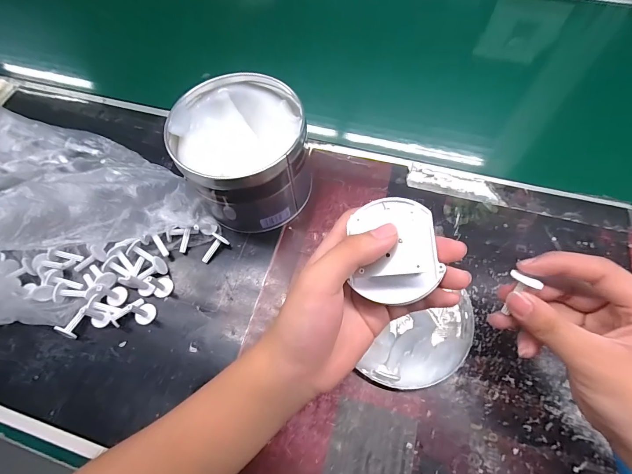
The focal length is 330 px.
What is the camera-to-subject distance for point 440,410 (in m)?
0.282

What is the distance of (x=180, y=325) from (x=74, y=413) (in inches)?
4.35

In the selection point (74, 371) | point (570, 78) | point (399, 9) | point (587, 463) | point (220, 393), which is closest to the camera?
point (220, 393)

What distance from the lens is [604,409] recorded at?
198 mm

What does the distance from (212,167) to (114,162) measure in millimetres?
122

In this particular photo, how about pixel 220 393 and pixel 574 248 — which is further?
pixel 574 248

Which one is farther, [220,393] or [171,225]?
[171,225]

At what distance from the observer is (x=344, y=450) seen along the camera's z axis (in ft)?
0.897

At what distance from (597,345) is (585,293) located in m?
0.042

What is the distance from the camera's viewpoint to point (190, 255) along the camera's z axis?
35.5cm

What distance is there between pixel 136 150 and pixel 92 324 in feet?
0.701

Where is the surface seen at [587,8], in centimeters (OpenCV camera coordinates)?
(50.2, -42.2, 60.8)

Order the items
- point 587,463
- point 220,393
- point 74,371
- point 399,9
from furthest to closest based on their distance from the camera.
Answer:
point 399,9
point 74,371
point 587,463
point 220,393

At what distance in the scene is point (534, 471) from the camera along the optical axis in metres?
0.261

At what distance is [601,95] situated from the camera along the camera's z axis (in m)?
0.690

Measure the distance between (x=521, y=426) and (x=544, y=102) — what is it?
2.567ft

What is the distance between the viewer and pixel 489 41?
65.3cm

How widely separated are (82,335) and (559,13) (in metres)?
0.839

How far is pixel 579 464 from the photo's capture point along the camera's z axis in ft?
0.854

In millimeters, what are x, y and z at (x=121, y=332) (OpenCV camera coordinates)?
(-189, 93, 320)

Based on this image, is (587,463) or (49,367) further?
(49,367)

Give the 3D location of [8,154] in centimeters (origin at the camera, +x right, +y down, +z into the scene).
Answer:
(-36.0, -9.7, 38.5)

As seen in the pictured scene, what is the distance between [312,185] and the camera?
0.385 metres
